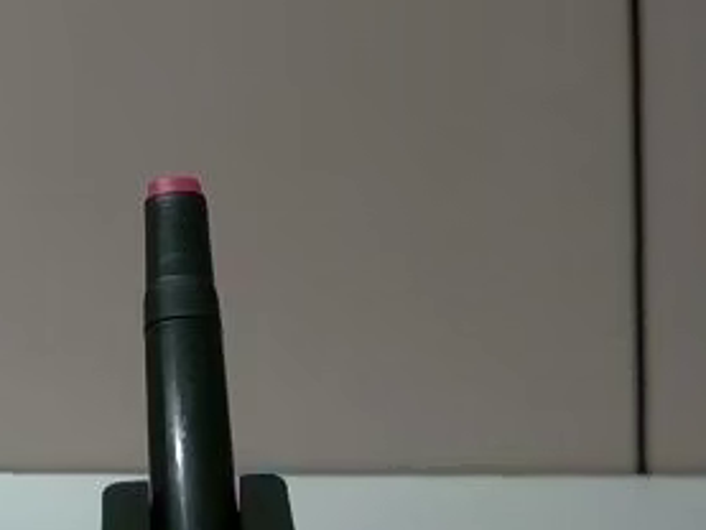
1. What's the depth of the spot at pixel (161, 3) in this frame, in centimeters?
38.1 cm
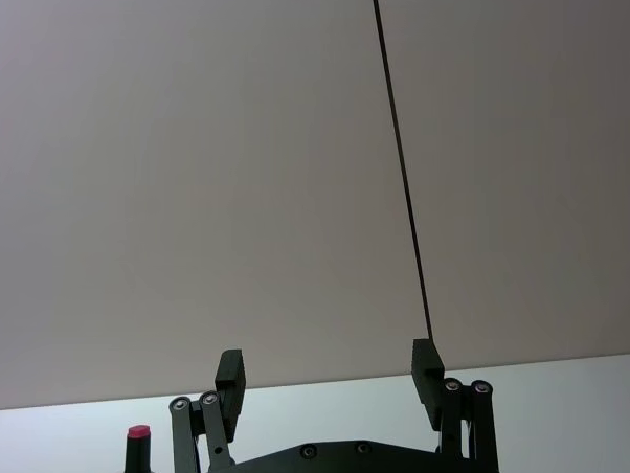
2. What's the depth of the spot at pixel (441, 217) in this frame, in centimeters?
40.9 cm
